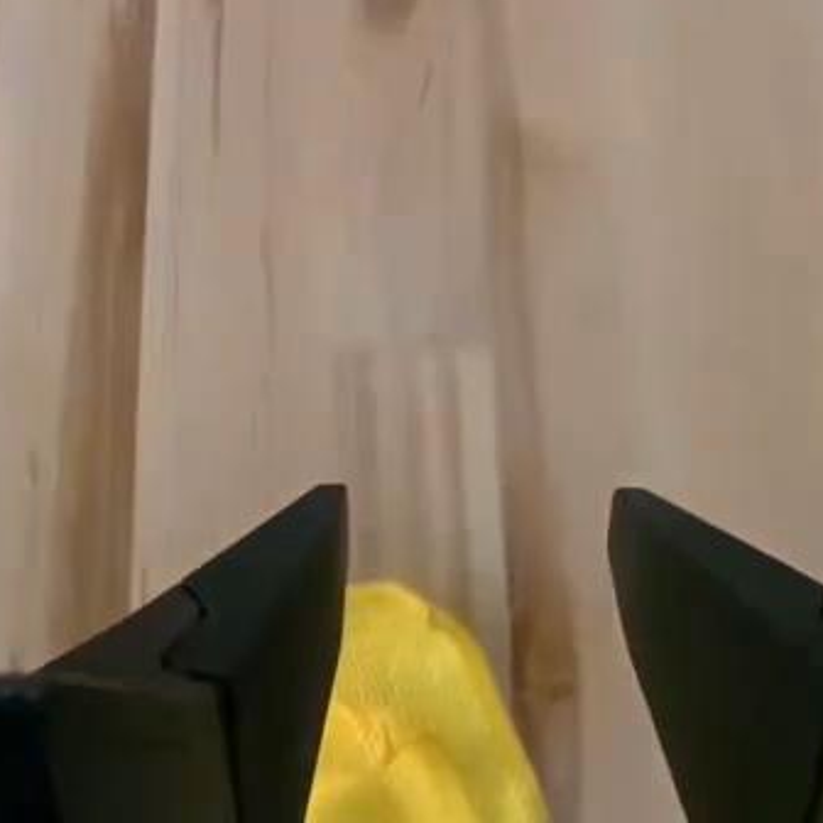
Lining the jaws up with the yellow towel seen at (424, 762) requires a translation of 9 mm left and 72 mm down.
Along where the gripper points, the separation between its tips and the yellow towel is 29 mm.
